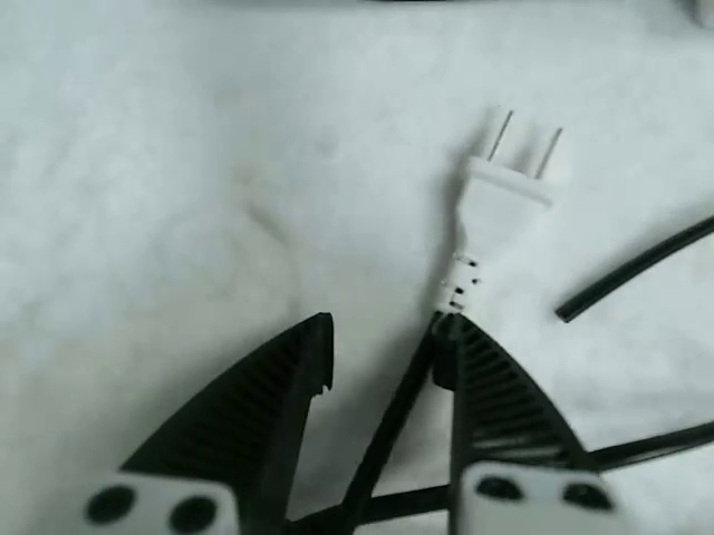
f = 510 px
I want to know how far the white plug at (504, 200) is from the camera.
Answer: ~134 millimetres
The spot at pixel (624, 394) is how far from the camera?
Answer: ~122 millimetres
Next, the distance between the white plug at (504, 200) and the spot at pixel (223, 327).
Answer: ~83 millimetres
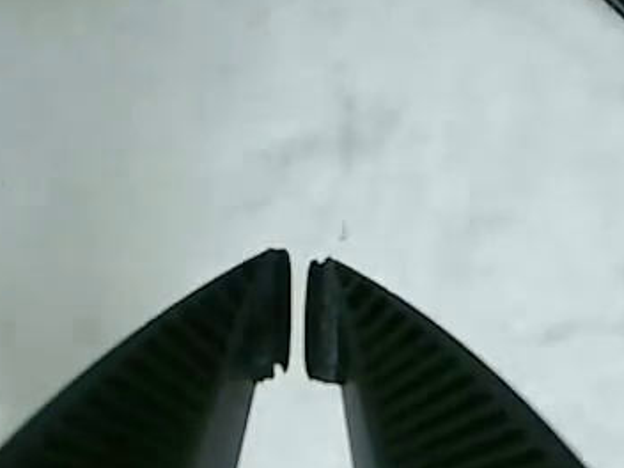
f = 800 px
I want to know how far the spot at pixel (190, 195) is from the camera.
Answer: ~209 millimetres
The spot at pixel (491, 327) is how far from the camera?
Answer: ~228 millimetres
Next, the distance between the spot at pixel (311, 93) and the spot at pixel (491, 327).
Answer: ~86 millimetres
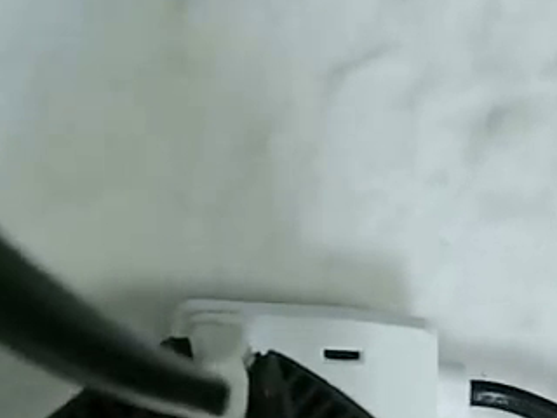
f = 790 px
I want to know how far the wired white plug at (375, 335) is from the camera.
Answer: ~144 millimetres
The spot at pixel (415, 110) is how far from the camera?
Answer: ~155 millimetres
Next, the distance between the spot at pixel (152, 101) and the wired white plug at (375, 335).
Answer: ~60 millimetres
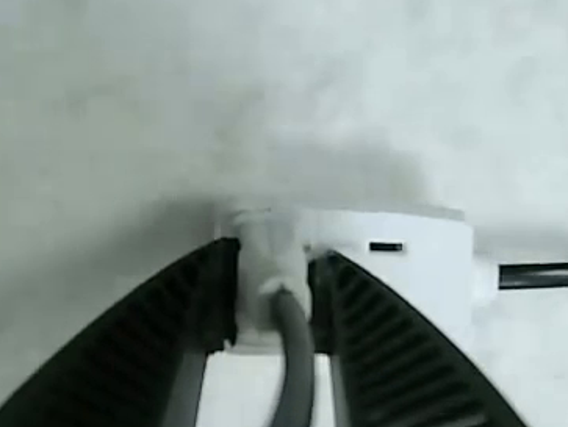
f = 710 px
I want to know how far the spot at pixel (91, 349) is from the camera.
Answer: ~104 millimetres
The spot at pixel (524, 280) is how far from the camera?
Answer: ~156 millimetres
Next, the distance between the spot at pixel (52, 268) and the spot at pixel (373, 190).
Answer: ~69 millimetres
